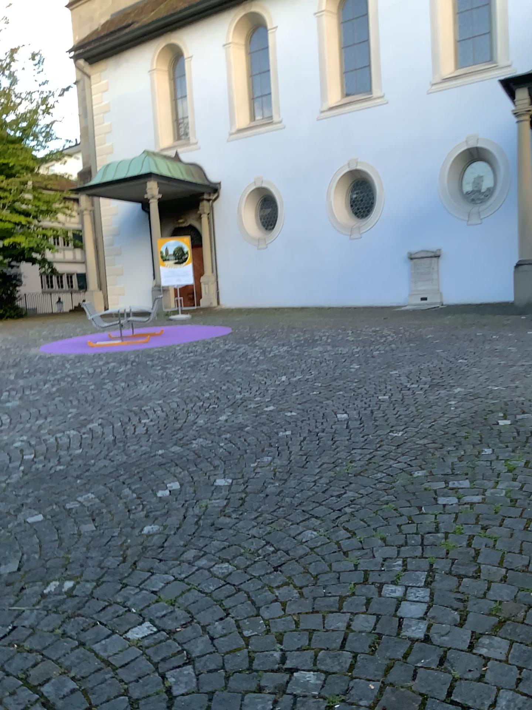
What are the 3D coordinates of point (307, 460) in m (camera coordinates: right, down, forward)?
(0.27, 0.72, 3.74)

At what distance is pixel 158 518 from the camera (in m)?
3.06

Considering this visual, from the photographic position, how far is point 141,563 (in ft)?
8.50

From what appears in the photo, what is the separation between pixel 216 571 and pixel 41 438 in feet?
9.42

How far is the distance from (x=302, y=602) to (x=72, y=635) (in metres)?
0.83

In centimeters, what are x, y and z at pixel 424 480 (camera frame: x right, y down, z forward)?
(86, 71, 317)

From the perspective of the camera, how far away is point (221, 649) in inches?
76.3

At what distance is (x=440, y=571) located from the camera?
223 cm

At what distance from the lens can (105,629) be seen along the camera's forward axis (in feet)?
6.96

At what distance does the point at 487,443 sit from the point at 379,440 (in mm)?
690

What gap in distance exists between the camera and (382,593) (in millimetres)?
2127

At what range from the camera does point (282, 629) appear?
200 centimetres

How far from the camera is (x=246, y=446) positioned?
4172 mm

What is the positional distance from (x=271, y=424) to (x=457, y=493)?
1987mm

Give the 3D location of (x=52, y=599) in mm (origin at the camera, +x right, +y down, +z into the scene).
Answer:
(-850, 1008, 2359)

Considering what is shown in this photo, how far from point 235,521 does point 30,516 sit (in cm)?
118

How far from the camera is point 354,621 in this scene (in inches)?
78.3
